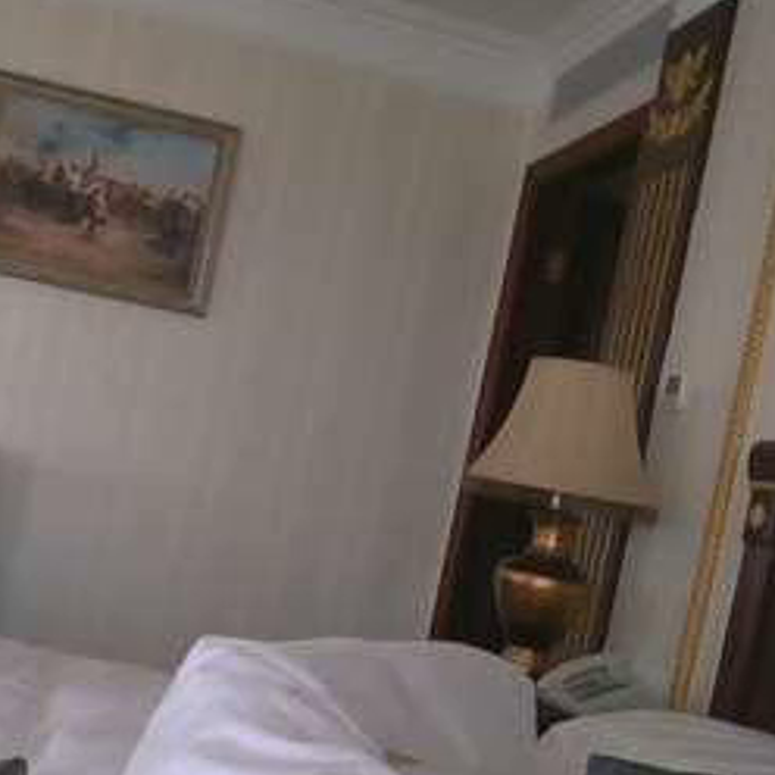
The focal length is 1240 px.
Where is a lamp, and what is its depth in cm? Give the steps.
Location: (560, 454)
Edges: (497, 601), (627, 376)
Size in the image = √((627 − 497)² + (601 − 376)²) = 260 px
Actual size ≈ 56.4 cm
Depth = focal length × actual size ÷ size in the image = 1240 × 56.4 ÷ 260 = 269.0 cm
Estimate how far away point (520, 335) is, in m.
3.85
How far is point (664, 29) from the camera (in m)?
3.18
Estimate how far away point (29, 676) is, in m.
1.62
